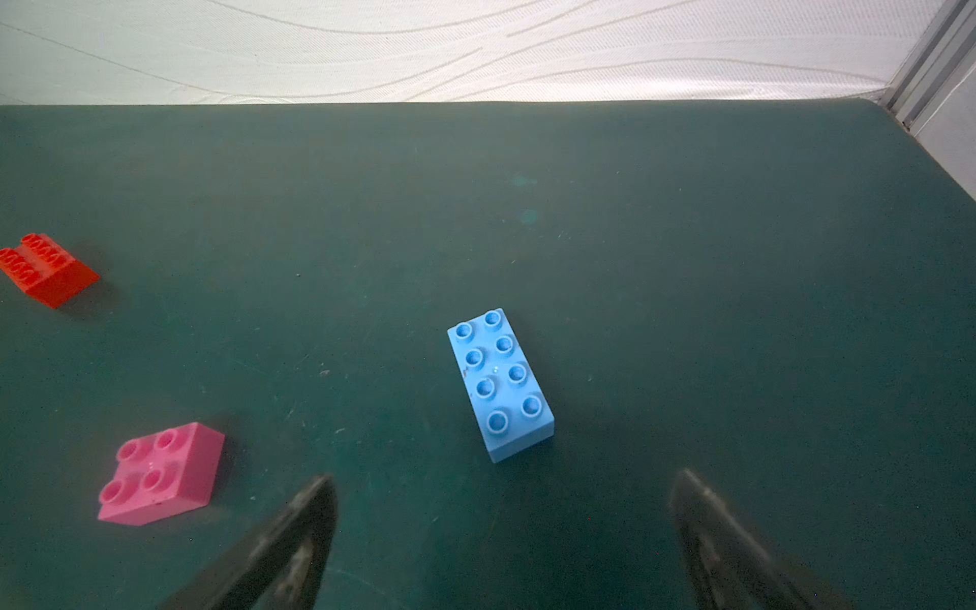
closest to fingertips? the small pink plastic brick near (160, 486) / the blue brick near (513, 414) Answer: The blue brick.
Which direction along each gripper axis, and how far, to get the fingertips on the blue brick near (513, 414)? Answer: Right by 0.009 m, down by 0.024 m, forward by 0.055 m.
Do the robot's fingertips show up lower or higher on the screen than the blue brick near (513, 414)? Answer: Lower.
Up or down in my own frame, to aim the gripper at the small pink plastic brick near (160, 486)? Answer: Down.
